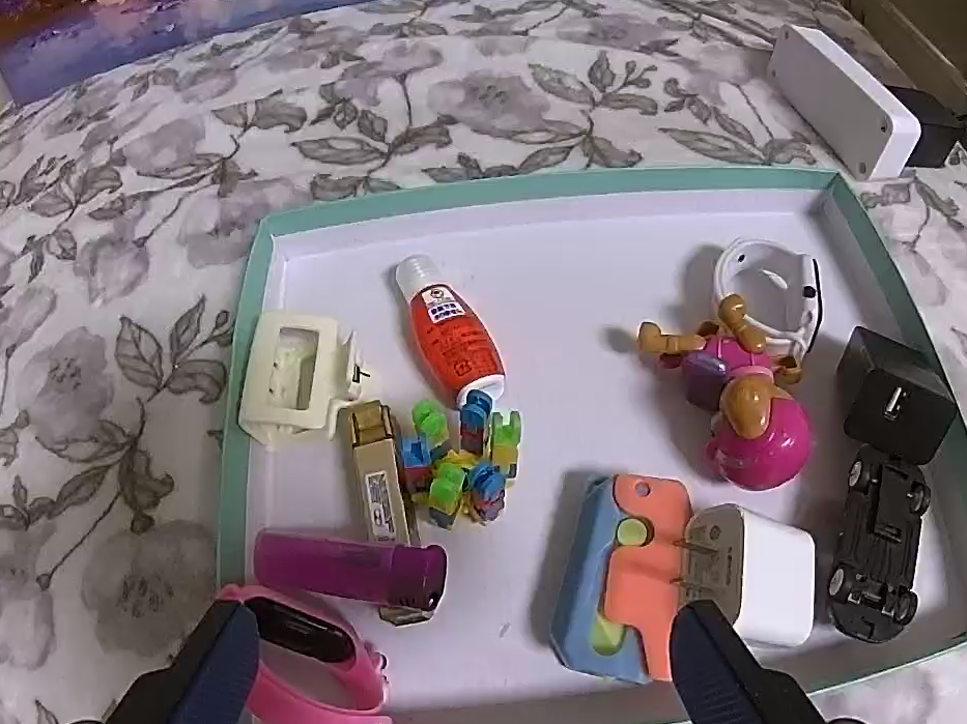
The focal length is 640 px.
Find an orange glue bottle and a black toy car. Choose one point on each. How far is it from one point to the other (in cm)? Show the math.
Orange glue bottle: at (453, 343), depth ≈ 24.3 cm
Black toy car: at (874, 605), depth ≈ 18.1 cm
Gap across the image ≈ 17.4 cm
Depth gap = 24.3 − 18.1 = 6.2 cm
Distance = √(gap across the image² + depth gap²) = √(17.4² + 6.2²) = 18.5 cm
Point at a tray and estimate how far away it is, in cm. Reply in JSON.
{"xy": [563, 259], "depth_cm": 28.0}
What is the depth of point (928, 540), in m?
0.21
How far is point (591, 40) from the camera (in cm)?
36.2
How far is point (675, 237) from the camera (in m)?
0.28
